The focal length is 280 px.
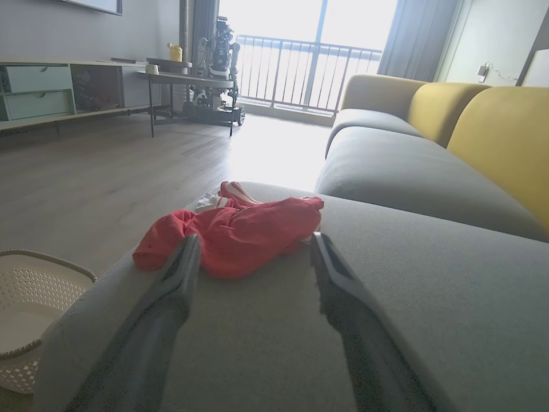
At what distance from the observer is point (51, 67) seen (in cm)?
164.2

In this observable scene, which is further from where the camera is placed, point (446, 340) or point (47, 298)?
point (47, 298)

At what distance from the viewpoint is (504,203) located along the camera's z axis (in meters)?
0.795

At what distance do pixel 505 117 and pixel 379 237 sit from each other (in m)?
1.099

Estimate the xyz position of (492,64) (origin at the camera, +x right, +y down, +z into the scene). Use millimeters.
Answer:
(1522, -988, 2040)

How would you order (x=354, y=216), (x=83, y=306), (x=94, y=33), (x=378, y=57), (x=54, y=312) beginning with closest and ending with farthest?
(x=83, y=306), (x=354, y=216), (x=54, y=312), (x=94, y=33), (x=378, y=57)

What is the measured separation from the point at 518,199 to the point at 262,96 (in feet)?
12.409

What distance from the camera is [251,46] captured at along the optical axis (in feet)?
13.060

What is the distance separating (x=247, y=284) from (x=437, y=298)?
8.64 inches

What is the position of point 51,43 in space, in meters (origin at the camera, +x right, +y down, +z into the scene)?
(-1.669, -1.226, 1.960)

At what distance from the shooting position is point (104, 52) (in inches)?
96.67

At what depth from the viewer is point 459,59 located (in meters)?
2.672

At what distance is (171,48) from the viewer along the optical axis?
2.912 meters

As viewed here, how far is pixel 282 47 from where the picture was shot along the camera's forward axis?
3.919 meters

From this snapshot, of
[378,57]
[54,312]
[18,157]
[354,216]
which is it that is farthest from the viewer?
[378,57]

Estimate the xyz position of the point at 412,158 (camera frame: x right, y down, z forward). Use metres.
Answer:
(0.508, -0.177, 1.079)

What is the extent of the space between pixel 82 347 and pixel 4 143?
2.229 metres

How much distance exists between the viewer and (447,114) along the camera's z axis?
5.720 ft

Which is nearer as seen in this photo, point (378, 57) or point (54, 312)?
point (54, 312)

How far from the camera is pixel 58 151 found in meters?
1.688

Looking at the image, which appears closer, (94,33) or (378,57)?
(94,33)

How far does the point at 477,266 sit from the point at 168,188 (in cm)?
136.1

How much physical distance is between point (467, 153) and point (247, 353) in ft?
4.986
